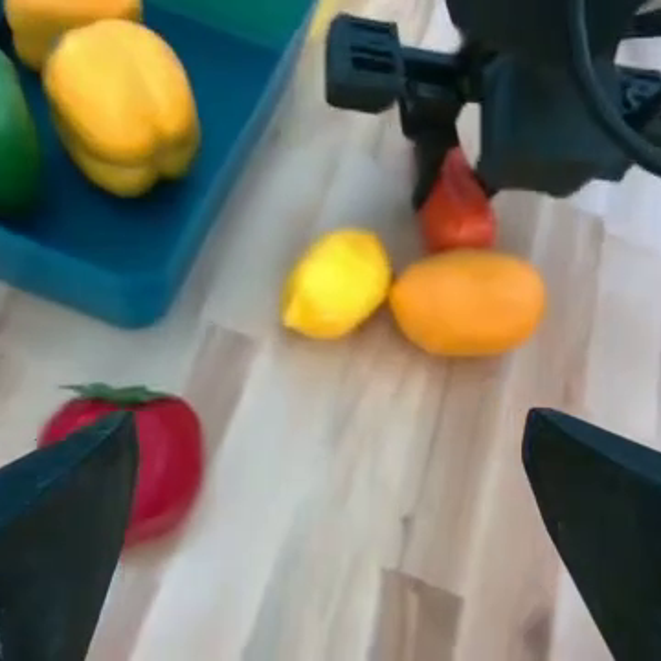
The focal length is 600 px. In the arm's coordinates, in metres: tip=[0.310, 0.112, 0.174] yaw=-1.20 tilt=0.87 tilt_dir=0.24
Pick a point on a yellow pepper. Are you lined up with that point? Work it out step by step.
Yellow pepper: at (114, 74)
Going straight down, the gripper lands at: (241, 572)
Error right in the image: about -0.075 m
Error up in the image: about 0.213 m
Image right, in the arm's axes = (cos(yaw), sin(yaw)) = (cos(-1.20), sin(-1.20)) = (0.362, -0.932)
Image up, in the arm's axes = (-sin(yaw), cos(yaw)) = (0.932, 0.362)
Move = error right * image right + error up * image up = -0.075 * (0.362, -0.932) + 0.213 * (0.932, 0.362) = (0.171, 0.147) m
Goal = tip + move = (0.310, 0.112) + (0.171, 0.147) = (0.481, 0.259) m
Length of the move = sqrt(0.171^2 + 0.147^2) = 0.225 m
Lined up (within 0.02 m)? 0.225 >= 0.02, so no
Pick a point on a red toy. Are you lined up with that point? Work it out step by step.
Red toy: at (164, 494)
Going straight down, the gripper lands at: (241, 572)
Error right in the image: about -0.034 m
Error up in the image: about 0.020 m
Image right, in the arm's axes = (cos(yaw), sin(yaw)) = (cos(-1.20), sin(-1.20)) = (0.362, -0.932)
Image up, in the arm's axes = (-sin(yaw), cos(yaw)) = (0.932, 0.362)
Move = error right * image right + error up * image up = -0.034 * (0.362, -0.932) + 0.020 * (0.932, 0.362) = (0.006, 0.039) m
Goal = tip + move = (0.310, 0.112) + (0.006, 0.039) = (0.316, 0.151) m
Length of the move = sqrt(0.006^2 + 0.039^2) = 0.039 m
Lined up (within 0.02 m)? 0.039 >= 0.02, so no
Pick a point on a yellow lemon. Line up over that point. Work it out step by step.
Yellow lemon: at (338, 281)
Going straight down, the gripper lands at: (241, 572)
Error right in the image: about 0.039 m
Error up in the image: about 0.125 m
Image right, in the arm's axes = (cos(yaw), sin(yaw)) = (cos(-1.20), sin(-1.20)) = (0.362, -0.932)
Image up, in the arm's axes = (-sin(yaw), cos(yaw)) = (0.932, 0.362)
Move = error right * image right + error up * image up = 0.039 * (0.362, -0.932) + 0.125 * (0.932, 0.362) = (0.131, 0.009) m
Goal = tip + move = (0.310, 0.112) + (0.131, 0.009) = (0.441, 0.121) m
Length of the move = sqrt(0.131^2 + 0.009^2) = 0.131 m
Lined up to begin with (within 0.02 m)? 0.131 >= 0.02, so no
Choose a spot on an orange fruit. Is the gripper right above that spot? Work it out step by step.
Orange fruit: at (469, 292)
Going straight down, the gripper lands at: (241, 572)
Error right in the image: about 0.102 m
Error up in the image: about 0.120 m
Image right, in the arm's axes = (cos(yaw), sin(yaw)) = (cos(-1.20), sin(-1.20)) = (0.362, -0.932)
Image up, in the arm's axes = (-sin(yaw), cos(yaw)) = (0.932, 0.362)
Move = error right * image right + error up * image up = 0.102 * (0.362, -0.932) + 0.120 * (0.932, 0.362) = (0.149, -0.052) m
Goal = tip + move = (0.310, 0.112) + (0.149, -0.052) = (0.459, 0.060) m
Length of the move = sqrt(0.149^2 + (-0.052)^2) = 0.158 m
Lined up (within 0.02 m)? 0.158 >= 0.02, so no
